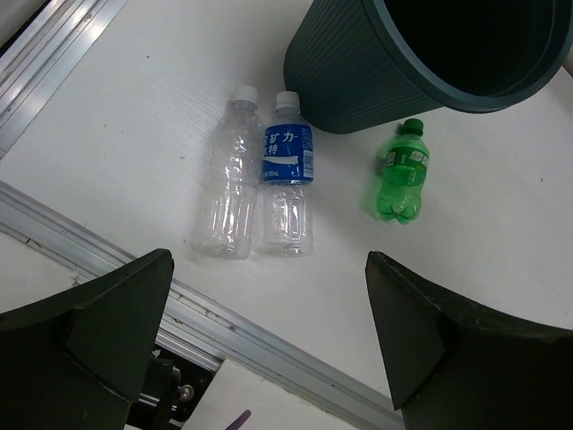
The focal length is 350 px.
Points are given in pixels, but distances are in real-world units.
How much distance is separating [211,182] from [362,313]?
0.295m

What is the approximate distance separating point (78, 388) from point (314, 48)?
38.0cm

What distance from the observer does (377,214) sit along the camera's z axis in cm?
53.1

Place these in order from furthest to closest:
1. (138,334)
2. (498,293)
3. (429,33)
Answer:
(498,293) → (429,33) → (138,334)

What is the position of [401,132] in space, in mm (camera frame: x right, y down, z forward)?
(187, -133, 538)

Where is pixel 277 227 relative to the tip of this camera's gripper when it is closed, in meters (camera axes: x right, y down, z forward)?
(0.003, -0.005, 0.314)

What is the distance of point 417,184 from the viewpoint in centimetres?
49.0

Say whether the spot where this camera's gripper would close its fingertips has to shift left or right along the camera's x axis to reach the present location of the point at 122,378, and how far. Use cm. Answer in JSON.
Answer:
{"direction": "left", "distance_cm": 4.3}

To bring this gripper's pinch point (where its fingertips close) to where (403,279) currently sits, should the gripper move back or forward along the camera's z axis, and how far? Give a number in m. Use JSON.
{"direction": "back", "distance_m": 0.042}

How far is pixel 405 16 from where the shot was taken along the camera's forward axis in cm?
44.2

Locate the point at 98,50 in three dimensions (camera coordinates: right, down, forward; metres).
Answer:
(-0.213, -0.198, 0.410)

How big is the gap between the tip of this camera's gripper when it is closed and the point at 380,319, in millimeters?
52

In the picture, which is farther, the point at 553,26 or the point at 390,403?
the point at 390,403

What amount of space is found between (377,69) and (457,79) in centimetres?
15.3

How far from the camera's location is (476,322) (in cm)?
7.4

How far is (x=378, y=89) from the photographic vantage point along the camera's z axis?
12.75 inches

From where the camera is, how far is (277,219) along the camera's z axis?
1.516 feet

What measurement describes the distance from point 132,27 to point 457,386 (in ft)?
1.604

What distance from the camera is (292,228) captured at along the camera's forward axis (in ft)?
1.489

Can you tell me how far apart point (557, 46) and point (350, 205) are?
11.20 inches

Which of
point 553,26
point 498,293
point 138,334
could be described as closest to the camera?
point 138,334

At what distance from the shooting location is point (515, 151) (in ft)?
2.049

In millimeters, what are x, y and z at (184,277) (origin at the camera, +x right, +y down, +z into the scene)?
(-119, 74, 441)

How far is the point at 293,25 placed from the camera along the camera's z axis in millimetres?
488

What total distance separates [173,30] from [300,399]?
51.7cm

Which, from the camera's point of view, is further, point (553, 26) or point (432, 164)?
point (432, 164)

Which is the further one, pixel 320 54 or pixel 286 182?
pixel 286 182
